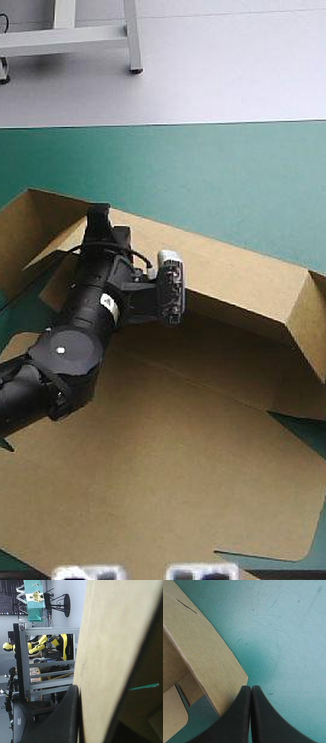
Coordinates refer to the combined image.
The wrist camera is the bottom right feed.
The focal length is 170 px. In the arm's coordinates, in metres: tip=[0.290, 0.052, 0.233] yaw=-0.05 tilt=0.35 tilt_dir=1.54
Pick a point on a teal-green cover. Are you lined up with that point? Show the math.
Teal-green cover: pixel (303, 631)
Going straight down, the gripper lands at: (249, 672)
Offset right in the image ~ 0.084 m
Offset up in the image ~ 0.068 m
Image right, in the arm's axes = (cos(yaw), sin(yaw)) = (cos(-0.05), sin(-0.05)) = (0.999, -0.050)
Image up, in the arm's axes = (-sin(yaw), cos(yaw)) = (0.050, 0.999)
Move = offset right * image right + offset up * image up = 0.084 * (0.999, -0.050) + 0.068 * (0.050, 0.999) = (0.087, 0.064) m
Target = tip + move = (0.290, 0.052) + (0.087, 0.064) = (0.377, 0.116) m
Distance to move = sqrt(0.087**2 + 0.064**2) = 0.108 m
Lined up (within 0.02 m)? 0.108 >= 0.02, so no
